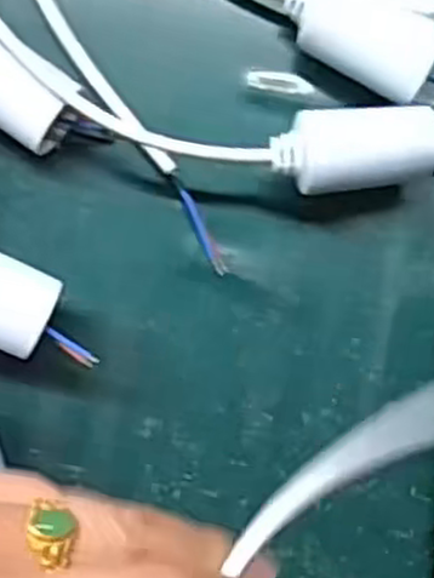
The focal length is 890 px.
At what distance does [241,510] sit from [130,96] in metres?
0.15

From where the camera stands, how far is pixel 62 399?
0.32 m

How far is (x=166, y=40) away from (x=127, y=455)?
0.14 metres

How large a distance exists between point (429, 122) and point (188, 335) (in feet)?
0.35

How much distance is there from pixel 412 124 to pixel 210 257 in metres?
0.08

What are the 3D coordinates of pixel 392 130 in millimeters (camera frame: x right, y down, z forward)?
(55, -49, 281)

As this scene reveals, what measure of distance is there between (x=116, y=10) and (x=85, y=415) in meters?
0.14

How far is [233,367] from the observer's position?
1.030 ft

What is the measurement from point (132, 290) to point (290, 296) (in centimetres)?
5.5

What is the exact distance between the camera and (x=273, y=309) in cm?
31.3

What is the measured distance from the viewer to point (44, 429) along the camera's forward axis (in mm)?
313

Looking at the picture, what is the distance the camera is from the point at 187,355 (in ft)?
1.03

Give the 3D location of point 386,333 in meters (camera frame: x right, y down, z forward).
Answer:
(0.060, 0.016, 0.313)

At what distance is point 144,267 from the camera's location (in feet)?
1.02

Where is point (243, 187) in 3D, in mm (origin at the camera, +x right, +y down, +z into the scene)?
(9, -35, 311)

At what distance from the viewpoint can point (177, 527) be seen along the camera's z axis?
189 mm

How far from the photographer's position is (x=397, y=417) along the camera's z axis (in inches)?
8.38

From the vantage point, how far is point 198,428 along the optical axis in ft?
1.03
